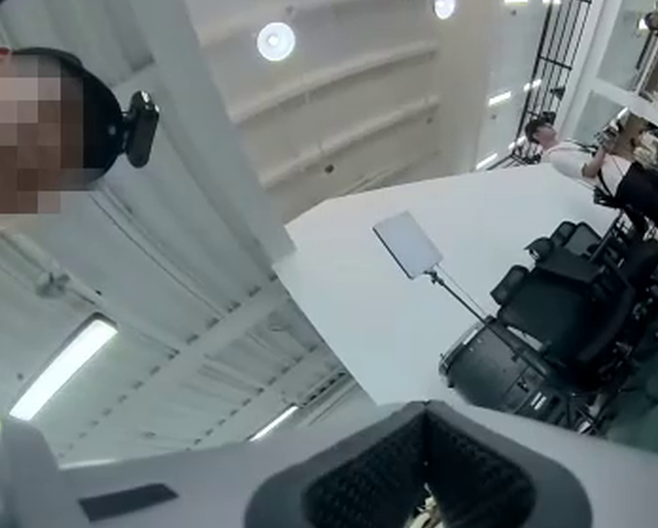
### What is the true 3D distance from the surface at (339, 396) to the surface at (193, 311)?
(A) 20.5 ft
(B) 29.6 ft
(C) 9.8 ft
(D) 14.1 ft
C

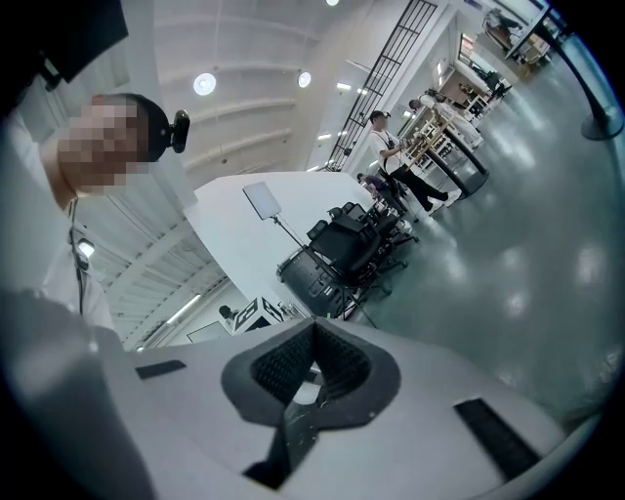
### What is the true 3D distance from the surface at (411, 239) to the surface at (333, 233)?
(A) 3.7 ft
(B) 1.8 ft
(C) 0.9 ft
A

